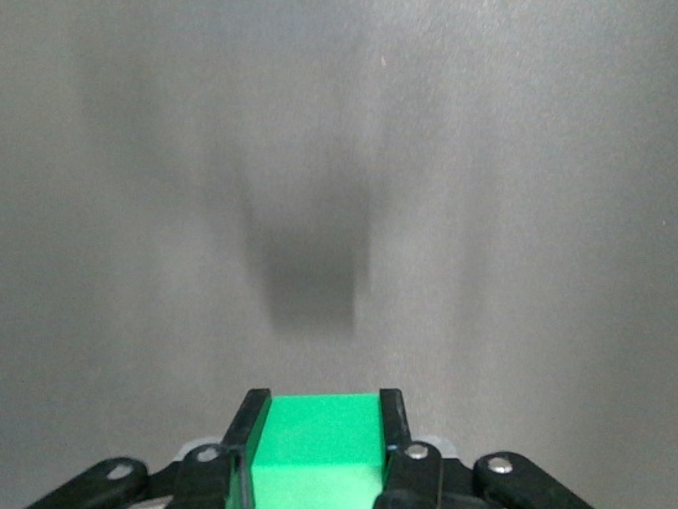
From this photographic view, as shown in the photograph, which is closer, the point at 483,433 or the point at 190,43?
the point at 190,43

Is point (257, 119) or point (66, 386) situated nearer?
point (257, 119)

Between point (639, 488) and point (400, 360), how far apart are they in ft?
0.450

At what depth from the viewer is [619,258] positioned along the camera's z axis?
201 millimetres

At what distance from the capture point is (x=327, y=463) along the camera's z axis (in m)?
0.121

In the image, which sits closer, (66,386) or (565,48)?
(565,48)

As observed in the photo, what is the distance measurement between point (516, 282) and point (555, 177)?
4.7 centimetres

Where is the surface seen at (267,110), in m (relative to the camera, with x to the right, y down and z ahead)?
(-0.029, -0.058, 0.194)

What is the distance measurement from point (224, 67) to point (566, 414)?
215 millimetres

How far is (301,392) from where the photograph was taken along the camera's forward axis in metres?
0.223

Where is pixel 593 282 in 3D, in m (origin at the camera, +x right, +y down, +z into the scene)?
(0.111, 0.012, 0.204)

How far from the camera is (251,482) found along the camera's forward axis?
12.6 centimetres

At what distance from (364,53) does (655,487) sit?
9.62 inches

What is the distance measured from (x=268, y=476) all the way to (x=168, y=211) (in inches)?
4.91

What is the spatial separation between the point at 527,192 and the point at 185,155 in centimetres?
14.3

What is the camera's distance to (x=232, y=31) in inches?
7.36

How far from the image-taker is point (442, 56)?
0.607 ft

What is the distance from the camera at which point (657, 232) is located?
19.7 centimetres

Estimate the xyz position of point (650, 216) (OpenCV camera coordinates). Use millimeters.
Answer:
(131, -16, 196)

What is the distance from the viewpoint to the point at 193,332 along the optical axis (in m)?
0.217

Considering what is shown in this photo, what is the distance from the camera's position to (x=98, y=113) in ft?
0.645
